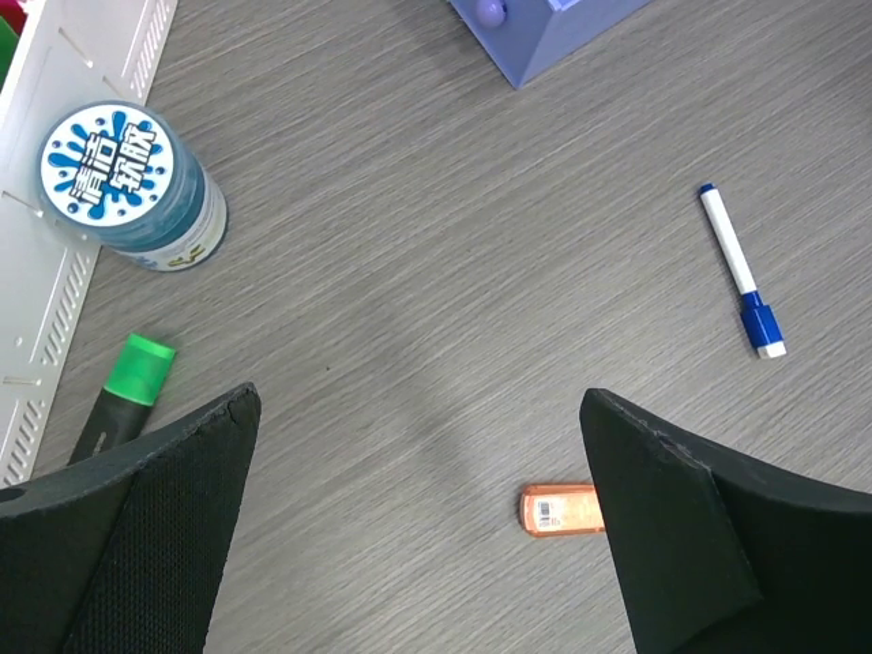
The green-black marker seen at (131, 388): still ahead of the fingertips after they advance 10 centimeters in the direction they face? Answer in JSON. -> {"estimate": false}
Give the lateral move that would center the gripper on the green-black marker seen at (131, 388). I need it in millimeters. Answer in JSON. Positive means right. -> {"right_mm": -156}
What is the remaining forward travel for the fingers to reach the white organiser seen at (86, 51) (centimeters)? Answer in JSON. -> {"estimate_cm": 19.2}
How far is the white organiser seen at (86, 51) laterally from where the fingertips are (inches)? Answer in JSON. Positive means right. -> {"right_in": -6.6}
